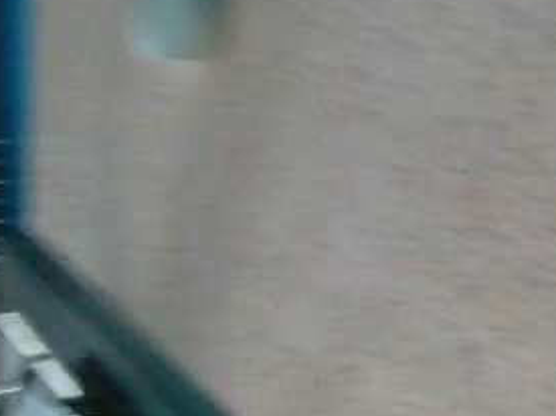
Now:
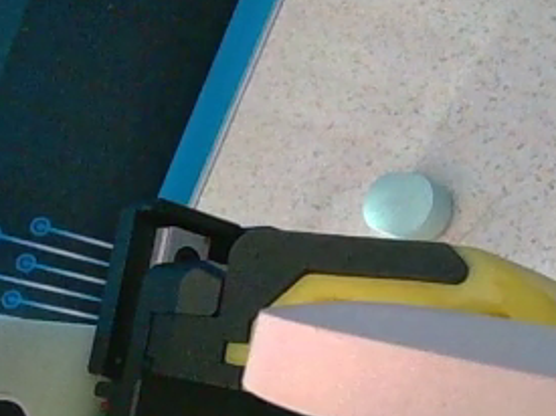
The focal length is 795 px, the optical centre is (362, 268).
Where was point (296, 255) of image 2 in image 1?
moved
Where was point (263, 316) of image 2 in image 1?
moved
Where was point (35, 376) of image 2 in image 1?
out of view
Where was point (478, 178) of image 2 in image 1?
out of view
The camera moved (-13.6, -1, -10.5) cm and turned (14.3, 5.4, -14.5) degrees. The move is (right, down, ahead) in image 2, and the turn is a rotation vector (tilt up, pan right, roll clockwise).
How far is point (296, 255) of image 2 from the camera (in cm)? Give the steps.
Same point in image 1: it moved, so can't triangulate
Depth by eye ≈ 12.1 cm
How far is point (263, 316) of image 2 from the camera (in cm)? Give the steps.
Same point in image 1: it moved, so can't triangulate
Depth by eye ≈ 7.6 cm
